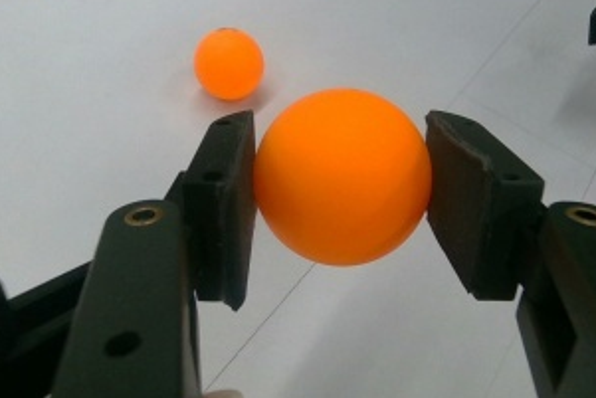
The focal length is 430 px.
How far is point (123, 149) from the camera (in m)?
0.24
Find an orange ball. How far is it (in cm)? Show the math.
Location: (226, 58)
Endpoints: (229, 28), (229, 99)
Size in pixels = 99 − 28 = 71 px
Real size ≈ 3.9 cm
Depth = focal length × real size / size in pixels = 430 × 3.9 / 71 = 23.6 cm
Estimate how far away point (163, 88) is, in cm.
26.3
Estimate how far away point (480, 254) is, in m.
0.09
